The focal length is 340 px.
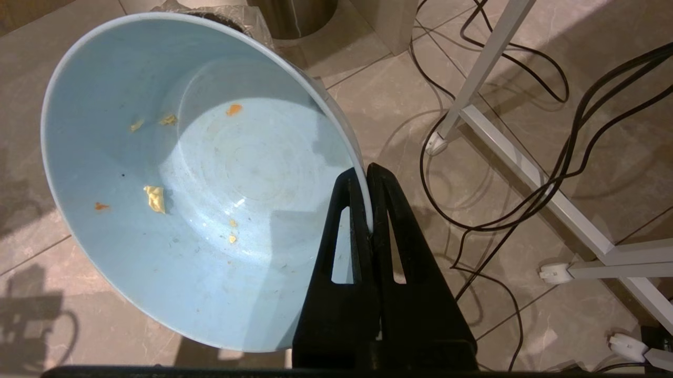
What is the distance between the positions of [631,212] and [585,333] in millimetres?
269

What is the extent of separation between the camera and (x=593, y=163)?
0.72m

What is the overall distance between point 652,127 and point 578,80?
0.18 meters

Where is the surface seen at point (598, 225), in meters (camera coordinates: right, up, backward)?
(0.533, -0.069, -0.692)

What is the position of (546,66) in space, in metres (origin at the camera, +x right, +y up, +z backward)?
(0.478, 0.289, -0.775)

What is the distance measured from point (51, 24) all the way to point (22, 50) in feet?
0.33

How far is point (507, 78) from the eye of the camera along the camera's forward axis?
0.77 meters

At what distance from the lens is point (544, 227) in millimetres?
687

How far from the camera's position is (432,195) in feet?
2.33

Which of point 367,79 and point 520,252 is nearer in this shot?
point 520,252

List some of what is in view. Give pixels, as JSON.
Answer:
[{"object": "dish", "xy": [200, 172]}]

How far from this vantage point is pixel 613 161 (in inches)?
28.37

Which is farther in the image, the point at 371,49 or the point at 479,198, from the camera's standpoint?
the point at 371,49

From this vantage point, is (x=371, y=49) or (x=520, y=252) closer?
(x=520, y=252)

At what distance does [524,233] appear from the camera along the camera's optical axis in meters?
0.69

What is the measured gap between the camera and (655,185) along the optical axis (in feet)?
2.33

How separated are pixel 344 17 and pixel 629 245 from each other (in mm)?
746

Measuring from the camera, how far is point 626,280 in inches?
19.99
